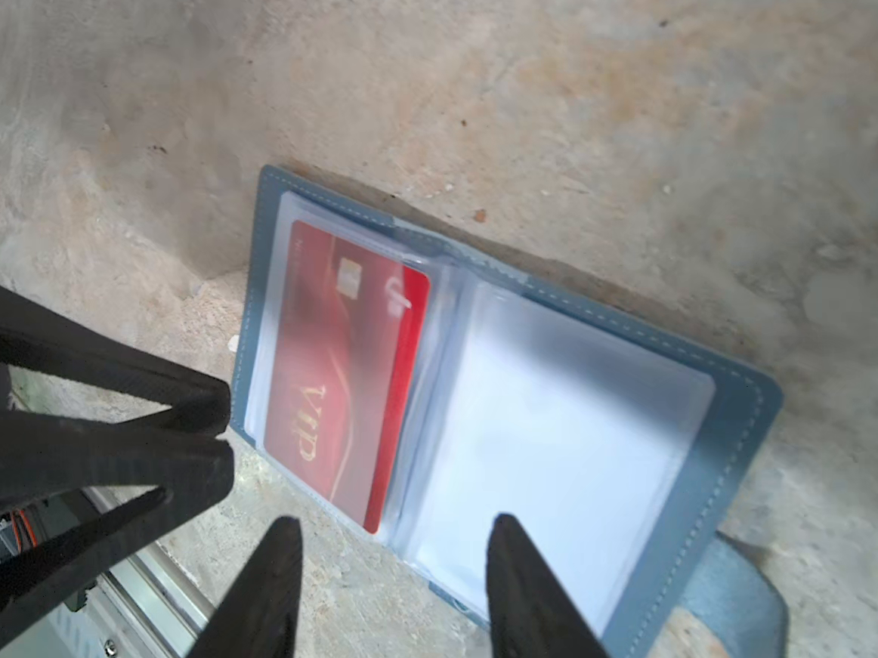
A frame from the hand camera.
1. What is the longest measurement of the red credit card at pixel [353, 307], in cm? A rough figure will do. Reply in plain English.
End to end, the red credit card at pixel [353, 307] spans about 9 centimeters.
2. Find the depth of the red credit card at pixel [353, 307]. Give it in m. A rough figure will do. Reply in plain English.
From the lens, the red credit card at pixel [353, 307] is about 0.16 meters away.
